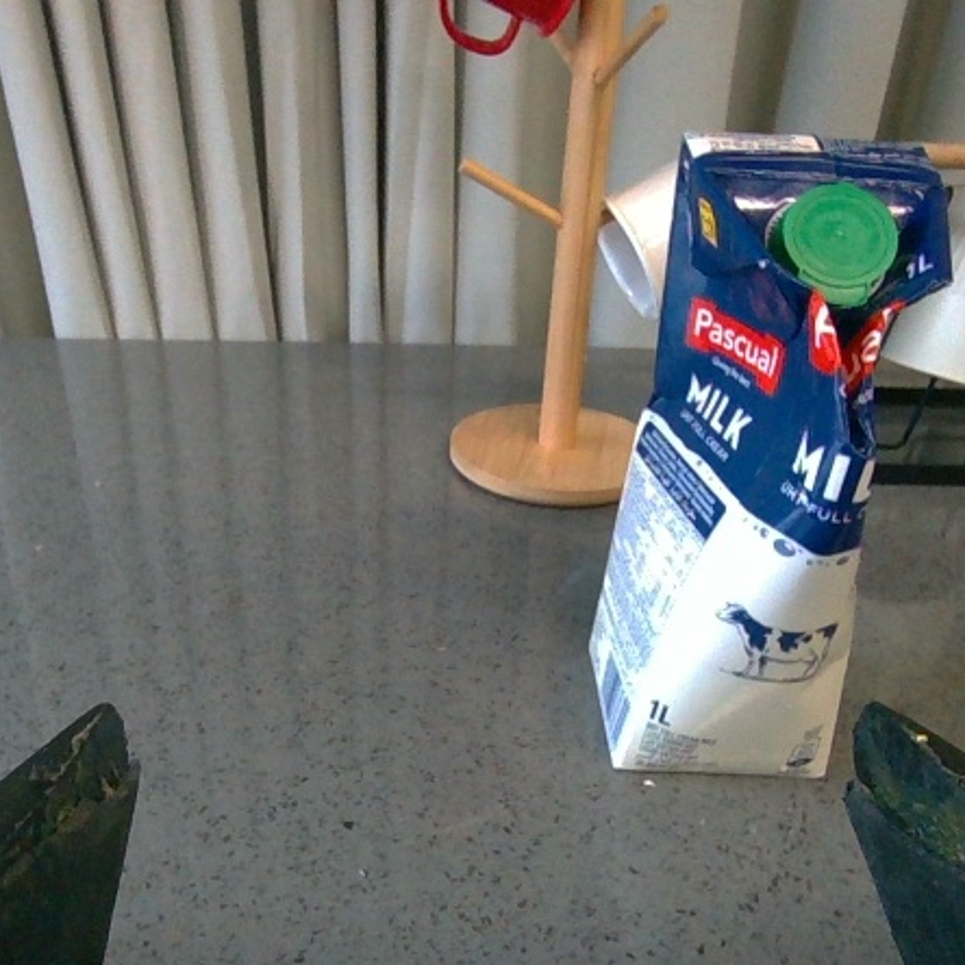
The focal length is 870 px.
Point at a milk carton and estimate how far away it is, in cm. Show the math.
Location: (729, 596)
Endpoints: (713, 770), (828, 142)
Size in pixels = √((828 - 713)² + (770 - 142)²) = 638 px
Actual size ≈ 19.9 cm
Distance = focal length × actual size / size in pixels = 870 × 19.9 / 638 = 27.1 cm
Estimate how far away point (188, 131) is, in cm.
64.9
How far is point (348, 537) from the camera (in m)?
0.446
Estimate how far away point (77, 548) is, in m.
0.431
